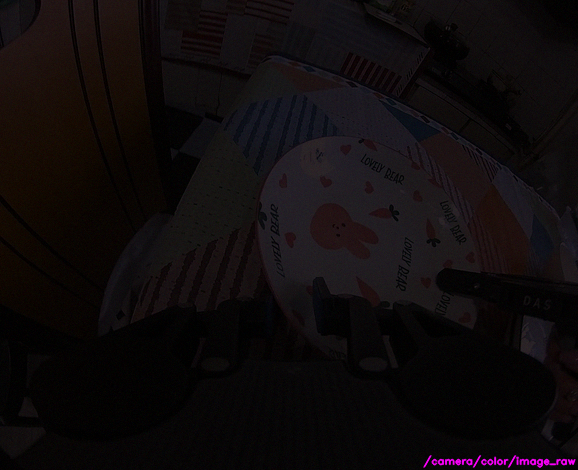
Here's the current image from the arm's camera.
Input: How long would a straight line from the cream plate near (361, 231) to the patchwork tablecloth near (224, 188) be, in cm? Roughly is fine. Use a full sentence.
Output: Measured point to point, the cream plate near (361, 231) and the patchwork tablecloth near (224, 188) are 11 cm apart.
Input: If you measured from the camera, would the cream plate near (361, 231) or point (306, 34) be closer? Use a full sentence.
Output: Measured from the camera, the closer of the cream plate near (361, 231) and point (306, 34) is the cream plate near (361, 231).
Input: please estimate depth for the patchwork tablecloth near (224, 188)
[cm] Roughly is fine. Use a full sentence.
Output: The range from the camera to the patchwork tablecloth near (224, 188) is 21 cm.
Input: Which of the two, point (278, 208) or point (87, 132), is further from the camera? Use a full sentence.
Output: Comparing point (278, 208) with point (87, 132), the object at greater depth is point (87, 132).
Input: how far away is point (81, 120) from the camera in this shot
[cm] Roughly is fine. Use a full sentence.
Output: The camera sees point (81, 120) at a depth of 22 cm.
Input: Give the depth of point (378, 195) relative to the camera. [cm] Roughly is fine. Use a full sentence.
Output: Seen from the camera, point (378, 195) lies at a depth of 24 cm.
